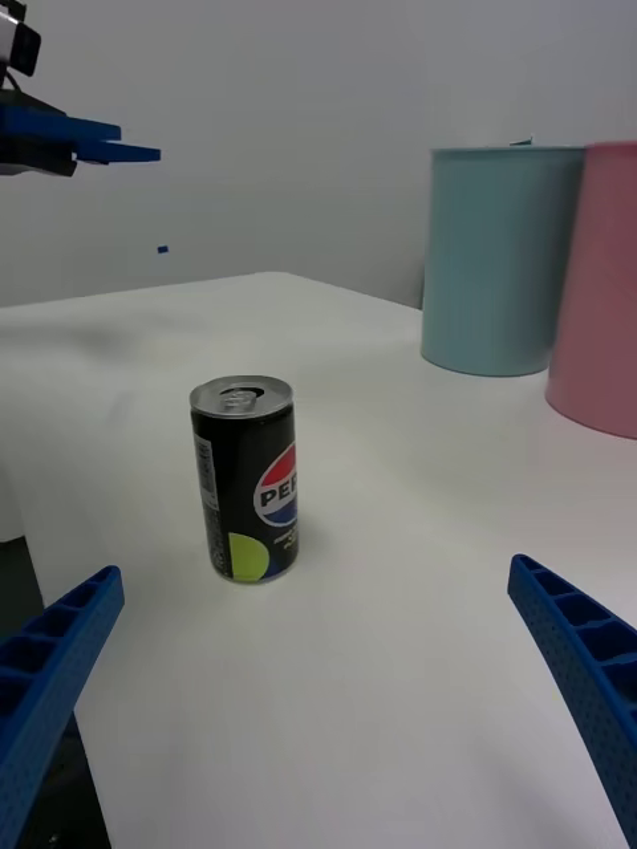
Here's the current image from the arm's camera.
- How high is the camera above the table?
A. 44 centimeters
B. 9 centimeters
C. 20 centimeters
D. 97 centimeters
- C
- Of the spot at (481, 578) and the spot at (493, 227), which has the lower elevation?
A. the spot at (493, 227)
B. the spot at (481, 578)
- B
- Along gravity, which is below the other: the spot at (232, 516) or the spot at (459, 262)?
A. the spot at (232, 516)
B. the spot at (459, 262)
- A
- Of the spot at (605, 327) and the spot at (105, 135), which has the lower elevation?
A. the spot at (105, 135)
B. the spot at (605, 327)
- B
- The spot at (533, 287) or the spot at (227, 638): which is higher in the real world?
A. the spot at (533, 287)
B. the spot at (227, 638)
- A
